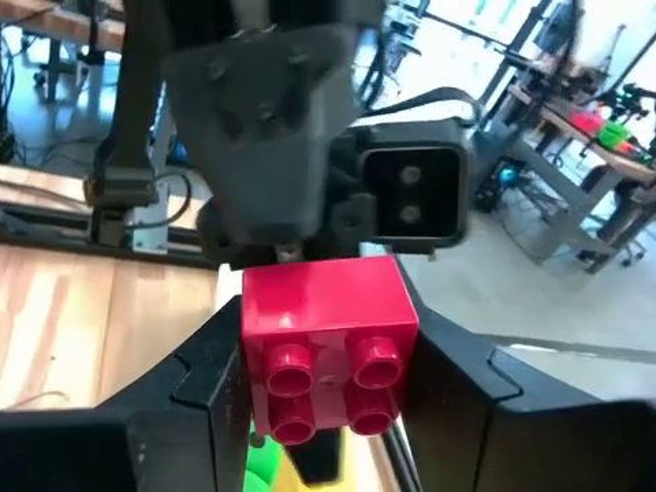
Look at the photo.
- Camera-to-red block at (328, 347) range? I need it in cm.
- 8.4 cm
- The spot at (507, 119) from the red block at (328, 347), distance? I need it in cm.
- 418.2 cm
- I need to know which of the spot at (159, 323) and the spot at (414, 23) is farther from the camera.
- The spot at (414, 23)
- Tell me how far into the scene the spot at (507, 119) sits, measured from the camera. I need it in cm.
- 384.4 cm
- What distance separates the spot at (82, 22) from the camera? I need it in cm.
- 128.5 cm
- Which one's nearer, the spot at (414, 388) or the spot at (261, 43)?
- The spot at (414, 388)
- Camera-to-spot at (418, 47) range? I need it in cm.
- 445.4 cm
